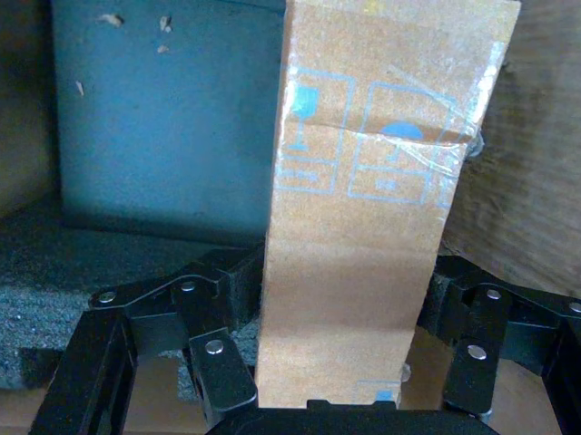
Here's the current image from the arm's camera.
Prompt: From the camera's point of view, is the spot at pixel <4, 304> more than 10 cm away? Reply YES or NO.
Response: YES

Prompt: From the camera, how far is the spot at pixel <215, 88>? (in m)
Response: 0.290 m

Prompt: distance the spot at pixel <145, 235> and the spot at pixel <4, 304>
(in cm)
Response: 10.9 cm

